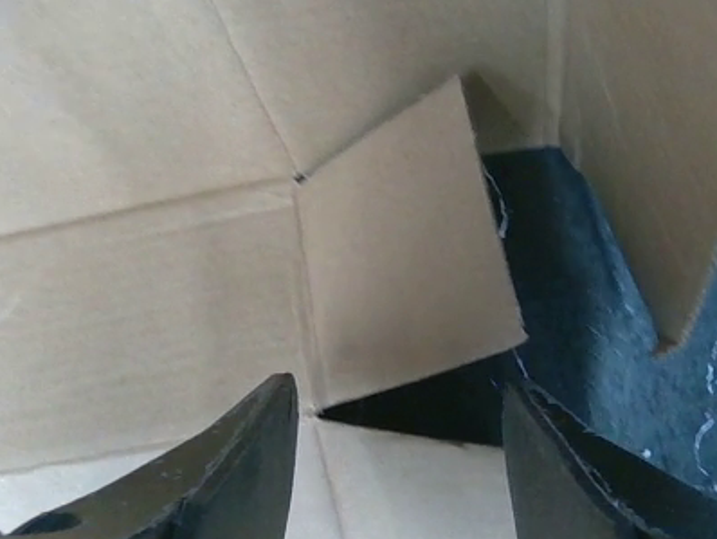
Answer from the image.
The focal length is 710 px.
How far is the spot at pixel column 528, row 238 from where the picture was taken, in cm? 17.3 cm.
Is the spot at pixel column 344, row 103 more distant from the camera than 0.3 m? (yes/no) No.
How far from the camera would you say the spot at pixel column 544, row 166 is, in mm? 172 mm.
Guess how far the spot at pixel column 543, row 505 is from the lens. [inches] 4.1 in.
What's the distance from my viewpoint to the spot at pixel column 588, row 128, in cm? 15.1 cm.
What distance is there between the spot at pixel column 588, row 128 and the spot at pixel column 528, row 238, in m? 0.032 m.
